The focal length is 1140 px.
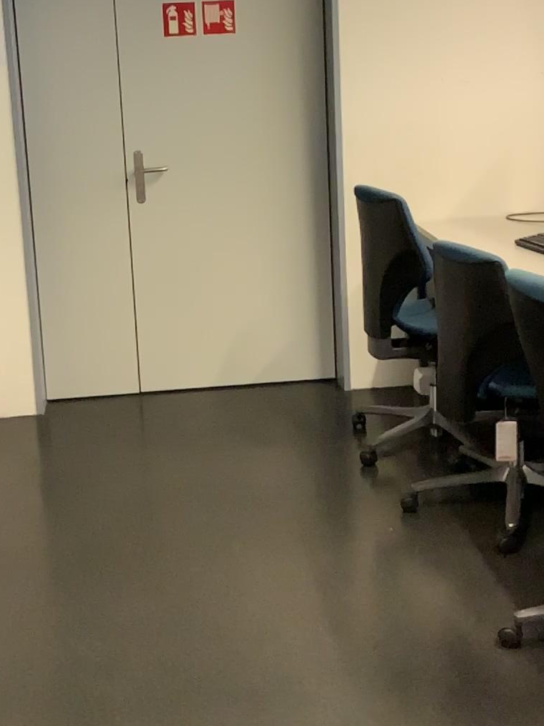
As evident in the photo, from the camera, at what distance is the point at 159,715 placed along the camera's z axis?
2795mm

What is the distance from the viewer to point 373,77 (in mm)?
4708

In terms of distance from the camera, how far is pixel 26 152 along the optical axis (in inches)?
186

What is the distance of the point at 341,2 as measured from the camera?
15.1 ft

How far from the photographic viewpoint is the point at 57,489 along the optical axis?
4.09 meters

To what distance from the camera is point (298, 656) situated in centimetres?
303

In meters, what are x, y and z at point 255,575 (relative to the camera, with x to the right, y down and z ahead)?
(-0.05, 0.62, 3.45)

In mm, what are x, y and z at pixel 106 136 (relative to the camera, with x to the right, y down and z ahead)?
(-715, -972, 4812)

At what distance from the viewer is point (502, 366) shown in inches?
139

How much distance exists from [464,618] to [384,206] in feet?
5.00

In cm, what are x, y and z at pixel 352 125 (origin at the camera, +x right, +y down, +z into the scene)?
(34, -100, 474)

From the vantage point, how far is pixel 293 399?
5.01m

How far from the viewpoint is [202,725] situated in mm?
2754
